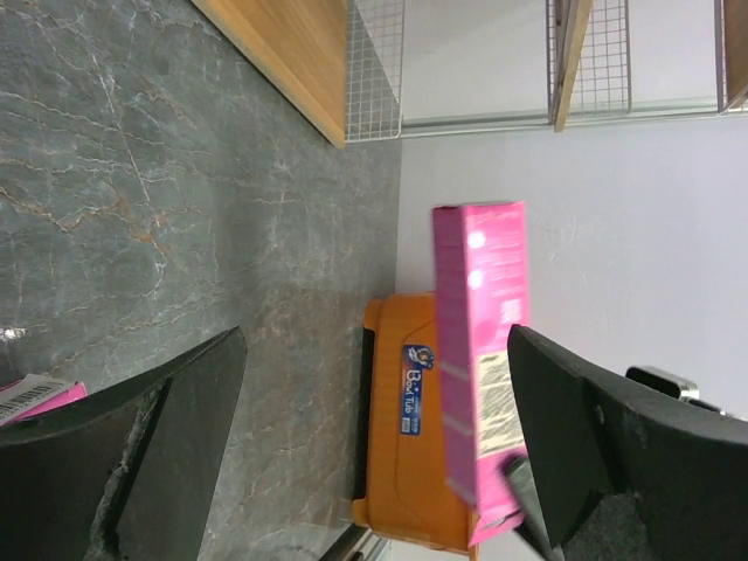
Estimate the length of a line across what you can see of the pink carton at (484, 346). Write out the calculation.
True span ≈ 17.5 cm
Endpoints: (478, 205), (492, 535)
Span in the image = √((492 - 478)² + (535 - 205)²) = 330 px
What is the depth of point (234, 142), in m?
0.344
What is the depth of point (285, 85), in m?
0.399
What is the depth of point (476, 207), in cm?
21.8
